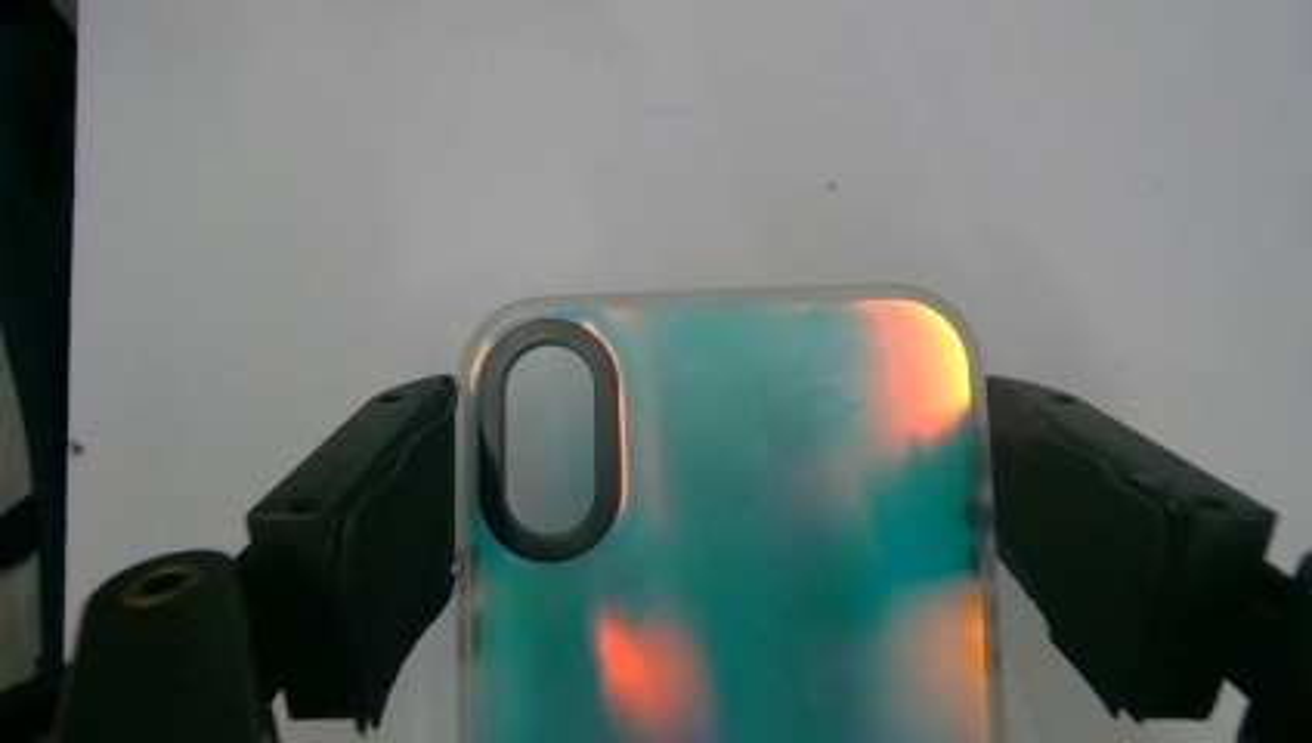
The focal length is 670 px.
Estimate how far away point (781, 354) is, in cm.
8.2
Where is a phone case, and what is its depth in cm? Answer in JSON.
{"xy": [753, 605], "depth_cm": 7.8}
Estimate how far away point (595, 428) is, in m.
0.079
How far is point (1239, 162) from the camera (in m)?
0.146
